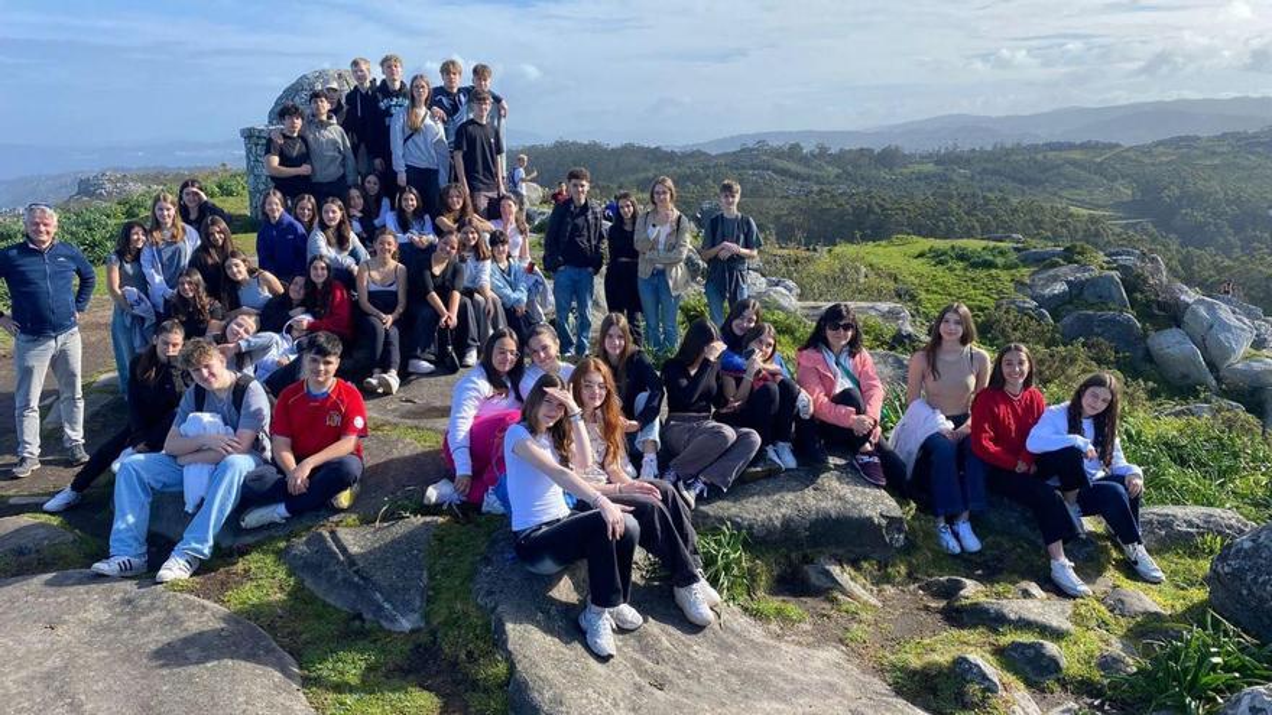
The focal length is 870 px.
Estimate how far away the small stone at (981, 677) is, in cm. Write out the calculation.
Endpoints: (953, 663), (1000, 681)
True size ≈ 32.9 cm
Apparent size = sqrt((1000 - 953)^2 + (681 - 663)^2) = 50 px
Depth = focal length * true size / apparent size = 870 * 32.9 / 50 = 572.5 cm
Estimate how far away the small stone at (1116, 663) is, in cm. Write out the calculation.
Endpoints: (1096, 662), (1134, 662)
True size ≈ 25.7 cm
Apparent size = 1134 - 1096 = 38 px
Depth = focal length * true size / apparent size = 870 * 25.7 / 38 = 588.4 cm
